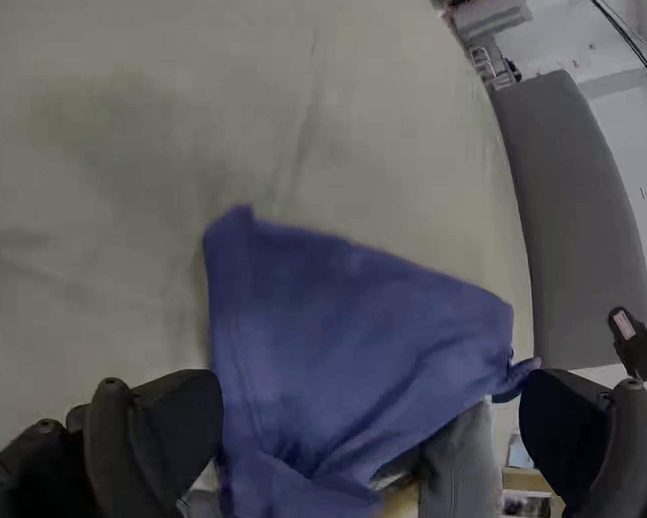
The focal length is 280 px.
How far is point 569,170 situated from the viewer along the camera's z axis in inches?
32.64

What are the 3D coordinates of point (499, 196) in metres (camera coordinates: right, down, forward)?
(0.533, -0.188, 0.734)

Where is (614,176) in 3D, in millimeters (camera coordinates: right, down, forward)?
(1143, -311, 675)

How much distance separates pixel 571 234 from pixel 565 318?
33.4 centimetres

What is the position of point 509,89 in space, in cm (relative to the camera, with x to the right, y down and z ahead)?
(95.0, -88.8, 108.4)

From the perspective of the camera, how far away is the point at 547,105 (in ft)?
3.02

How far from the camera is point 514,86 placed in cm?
106.2

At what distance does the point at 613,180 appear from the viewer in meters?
0.68

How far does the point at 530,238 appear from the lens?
92.9 cm

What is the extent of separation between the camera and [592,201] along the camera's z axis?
0.74 m

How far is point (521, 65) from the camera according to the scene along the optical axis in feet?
17.18

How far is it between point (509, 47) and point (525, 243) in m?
7.85

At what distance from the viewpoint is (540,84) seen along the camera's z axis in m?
0.95

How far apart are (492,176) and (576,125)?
0.71 meters

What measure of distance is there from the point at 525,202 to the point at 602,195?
0.35 m

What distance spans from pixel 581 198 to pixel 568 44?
8229 millimetres

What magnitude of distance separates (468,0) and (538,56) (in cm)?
283.3

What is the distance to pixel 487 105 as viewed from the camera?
0.96 metres
